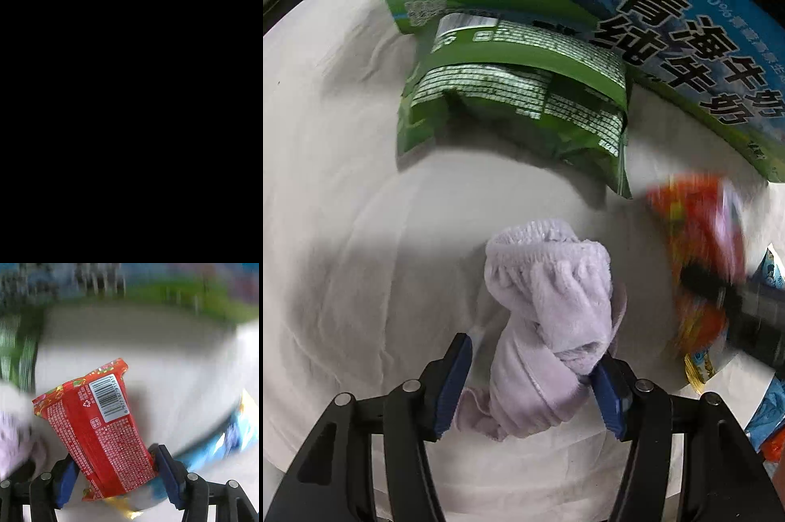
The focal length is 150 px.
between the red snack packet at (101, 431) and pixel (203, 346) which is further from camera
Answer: Pixel (203, 346).
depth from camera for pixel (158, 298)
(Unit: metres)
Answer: Approx. 0.121m.
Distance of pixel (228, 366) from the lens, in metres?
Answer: Approx. 0.129m.
